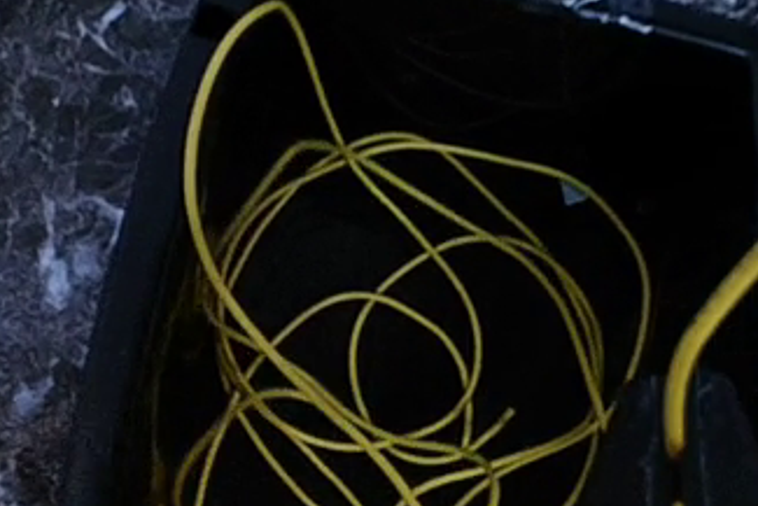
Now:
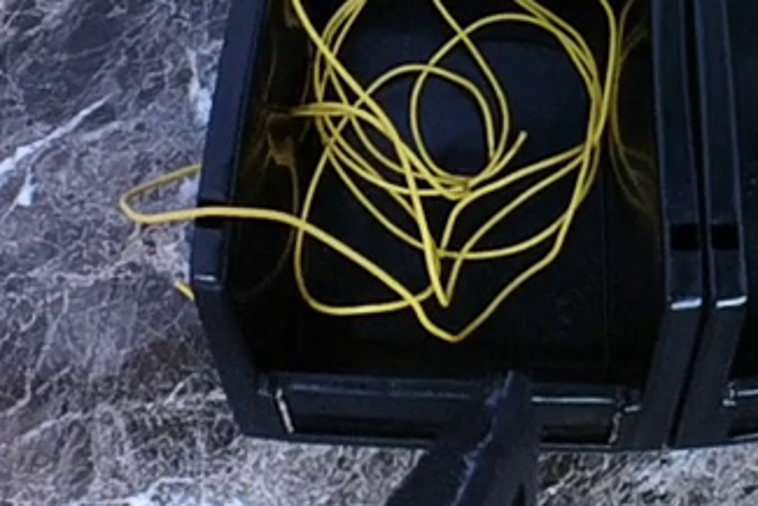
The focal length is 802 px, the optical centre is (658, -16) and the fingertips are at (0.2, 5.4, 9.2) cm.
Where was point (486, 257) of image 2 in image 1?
out of view
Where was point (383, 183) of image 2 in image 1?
[316, 455]
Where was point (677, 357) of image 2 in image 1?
out of view
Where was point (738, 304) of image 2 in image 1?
out of view
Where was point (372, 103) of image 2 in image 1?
[300, 338]
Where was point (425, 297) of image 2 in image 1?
out of view
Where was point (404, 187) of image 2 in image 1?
[345, 463]
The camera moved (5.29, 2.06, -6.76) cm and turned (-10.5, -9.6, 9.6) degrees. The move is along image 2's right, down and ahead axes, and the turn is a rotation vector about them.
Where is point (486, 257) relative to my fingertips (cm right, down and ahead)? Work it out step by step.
Match in image 1: out of view, so can't triangulate
Depth by eye ≈ 23.4 cm
Right of the camera ≈ -5.3 cm
Down from the camera ≈ 8.4 cm
From the fingertips = (right, down, depth) - fingertips = (-5.3, 8.4, 23.4) - (0.2, 5.4, 9.2) = (-5.5, 3.0, 14.2) cm
If I closed now, would that point be between the fingertips? no
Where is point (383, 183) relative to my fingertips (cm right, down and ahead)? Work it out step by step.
Match in image 1: (316, 455)
Lens distortion: too large to triangulate
Depth by eye ≈ 23.8 cm
Right of the camera ≈ -8.7 cm
Down from the camera ≈ 6.3 cm
From the fingertips = (right, down, depth) - fingertips = (-8.7, 6.3, 23.8) - (0.2, 5.4, 9.2) = (-8.9, 0.9, 14.6) cm
If I closed now, would that point be between the fingertips? no
